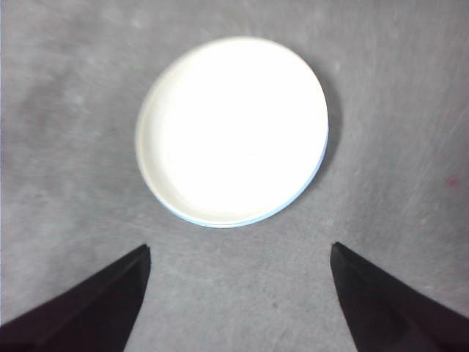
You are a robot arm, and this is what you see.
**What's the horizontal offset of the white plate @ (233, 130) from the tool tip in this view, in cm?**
It's 0.8 centimeters to the left.

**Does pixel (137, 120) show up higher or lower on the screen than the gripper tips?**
Pixel (137, 120) is higher in the photo.

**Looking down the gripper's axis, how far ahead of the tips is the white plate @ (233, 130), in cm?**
Approx. 25.8 centimeters.

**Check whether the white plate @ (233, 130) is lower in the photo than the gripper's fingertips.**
No.

